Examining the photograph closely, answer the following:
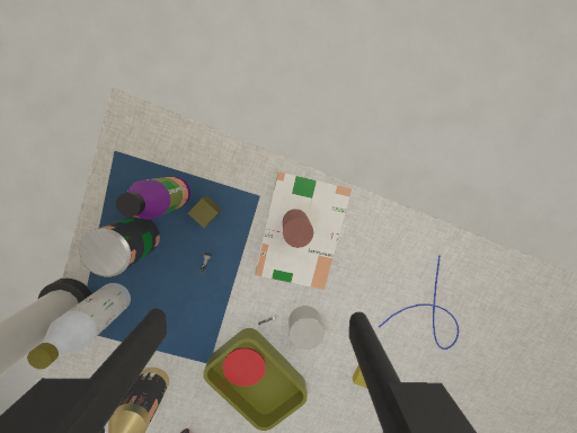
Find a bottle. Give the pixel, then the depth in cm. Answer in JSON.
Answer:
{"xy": [153, 197], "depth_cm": 37.6}

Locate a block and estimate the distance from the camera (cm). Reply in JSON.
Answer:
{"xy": [204, 211], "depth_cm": 47.3}

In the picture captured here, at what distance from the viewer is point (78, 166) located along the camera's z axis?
1.067m

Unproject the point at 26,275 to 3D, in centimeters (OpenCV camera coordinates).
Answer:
(-106.7, 24.1, 114.2)

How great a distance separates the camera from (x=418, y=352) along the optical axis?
1.898ft

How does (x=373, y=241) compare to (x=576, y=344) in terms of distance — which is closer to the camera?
(x=373, y=241)

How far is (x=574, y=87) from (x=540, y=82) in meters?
0.135

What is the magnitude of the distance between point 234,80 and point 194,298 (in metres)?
0.816

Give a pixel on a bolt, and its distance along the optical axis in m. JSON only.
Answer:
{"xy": [206, 258], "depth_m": 0.511}

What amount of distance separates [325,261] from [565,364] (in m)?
0.572

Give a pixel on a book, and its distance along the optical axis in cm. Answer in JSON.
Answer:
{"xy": [323, 220], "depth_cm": 50.8}

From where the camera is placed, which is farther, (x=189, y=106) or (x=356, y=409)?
(x=189, y=106)

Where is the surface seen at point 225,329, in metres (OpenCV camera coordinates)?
(-0.124, 0.225, 0.556)

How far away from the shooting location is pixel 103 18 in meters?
0.977

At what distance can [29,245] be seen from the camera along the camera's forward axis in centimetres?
111.9

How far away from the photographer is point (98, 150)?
1.593 feet

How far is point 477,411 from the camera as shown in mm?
610

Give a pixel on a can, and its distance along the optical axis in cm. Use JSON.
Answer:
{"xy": [118, 245], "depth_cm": 40.4}

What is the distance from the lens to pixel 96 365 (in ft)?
1.847

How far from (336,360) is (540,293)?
16.93 inches

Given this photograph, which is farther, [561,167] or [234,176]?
[561,167]

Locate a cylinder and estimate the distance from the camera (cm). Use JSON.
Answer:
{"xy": [296, 228], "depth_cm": 42.3}

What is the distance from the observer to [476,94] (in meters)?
1.060
